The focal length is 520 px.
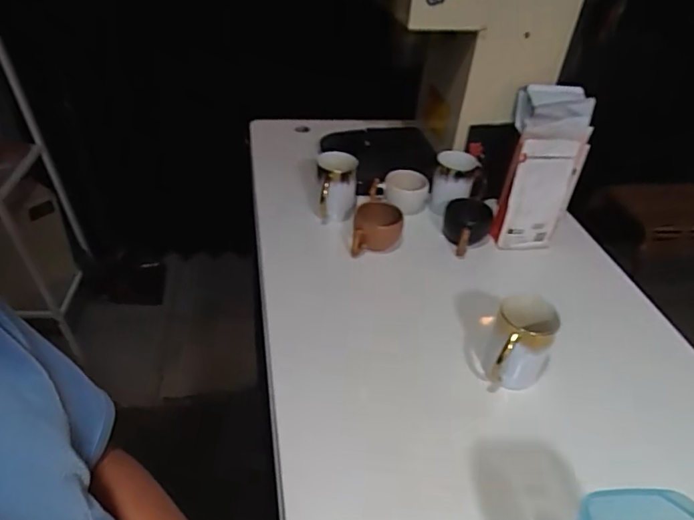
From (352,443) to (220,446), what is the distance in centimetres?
66.9

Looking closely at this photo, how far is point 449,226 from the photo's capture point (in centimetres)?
93.2

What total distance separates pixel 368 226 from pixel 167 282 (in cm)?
144.9

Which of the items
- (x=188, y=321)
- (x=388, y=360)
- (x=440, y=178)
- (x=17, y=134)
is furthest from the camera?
(x=188, y=321)

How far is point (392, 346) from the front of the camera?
1.052 m

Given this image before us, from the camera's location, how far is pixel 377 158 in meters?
1.103

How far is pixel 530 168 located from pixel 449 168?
15.1 centimetres

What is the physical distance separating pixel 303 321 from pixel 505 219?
0.494 metres

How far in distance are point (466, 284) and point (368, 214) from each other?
0.198 meters

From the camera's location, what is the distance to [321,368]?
3.804 feet

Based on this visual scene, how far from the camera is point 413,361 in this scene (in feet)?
3.475

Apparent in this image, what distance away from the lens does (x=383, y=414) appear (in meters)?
1.107

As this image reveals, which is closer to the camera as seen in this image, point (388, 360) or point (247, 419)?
point (388, 360)

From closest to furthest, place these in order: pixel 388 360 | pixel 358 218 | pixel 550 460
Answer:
1. pixel 550 460
2. pixel 358 218
3. pixel 388 360

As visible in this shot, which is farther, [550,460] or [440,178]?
[440,178]

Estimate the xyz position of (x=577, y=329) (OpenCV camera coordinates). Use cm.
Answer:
(35.3, 10.7, 80.3)

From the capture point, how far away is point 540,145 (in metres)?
0.808

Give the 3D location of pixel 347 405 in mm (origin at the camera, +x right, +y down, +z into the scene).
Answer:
(1, 324, 1168)

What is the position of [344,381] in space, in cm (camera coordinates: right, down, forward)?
(-0.5, 26.7, 114.8)

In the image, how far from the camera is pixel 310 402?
118.9 cm

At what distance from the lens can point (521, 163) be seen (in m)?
0.840

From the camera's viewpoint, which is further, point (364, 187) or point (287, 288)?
point (287, 288)

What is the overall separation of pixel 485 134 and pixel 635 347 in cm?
45.8
